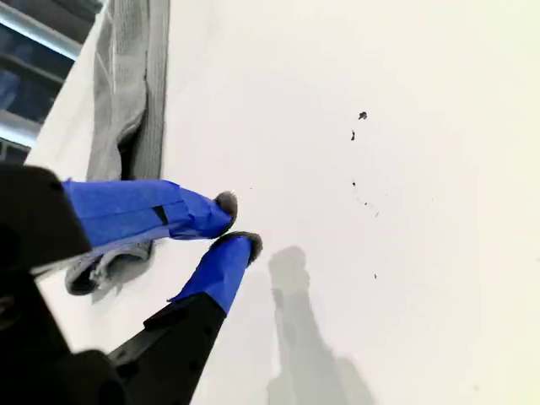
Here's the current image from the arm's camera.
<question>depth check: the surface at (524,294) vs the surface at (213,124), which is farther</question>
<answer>The surface at (213,124).</answer>
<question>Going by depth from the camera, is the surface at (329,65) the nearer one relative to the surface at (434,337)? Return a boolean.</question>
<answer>False</answer>
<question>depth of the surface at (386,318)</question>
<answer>12.7 cm.</answer>
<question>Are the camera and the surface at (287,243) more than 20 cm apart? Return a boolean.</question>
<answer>False</answer>
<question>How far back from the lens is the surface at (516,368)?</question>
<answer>9.9 cm.</answer>
